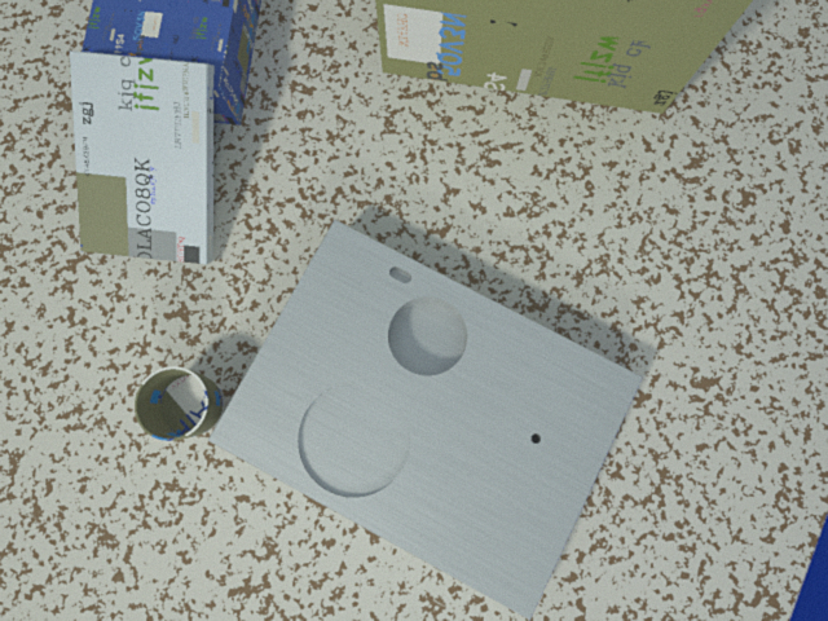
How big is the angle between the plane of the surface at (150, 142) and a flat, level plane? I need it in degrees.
26°
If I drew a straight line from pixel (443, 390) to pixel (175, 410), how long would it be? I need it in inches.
5.5 inches
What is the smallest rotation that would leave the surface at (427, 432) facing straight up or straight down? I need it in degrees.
0°
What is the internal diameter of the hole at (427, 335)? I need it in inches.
1.6 inches
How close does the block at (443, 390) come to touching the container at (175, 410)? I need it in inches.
0.2 inches
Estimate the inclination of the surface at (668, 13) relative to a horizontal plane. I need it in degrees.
90°
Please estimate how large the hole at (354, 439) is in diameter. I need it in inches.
2.1 inches
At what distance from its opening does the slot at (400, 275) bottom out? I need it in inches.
0.2 inches
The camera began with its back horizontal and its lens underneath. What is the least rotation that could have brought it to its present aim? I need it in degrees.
10°
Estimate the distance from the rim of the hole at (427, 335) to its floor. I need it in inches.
0.7 inches
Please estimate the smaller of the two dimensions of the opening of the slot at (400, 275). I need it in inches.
0.2 inches
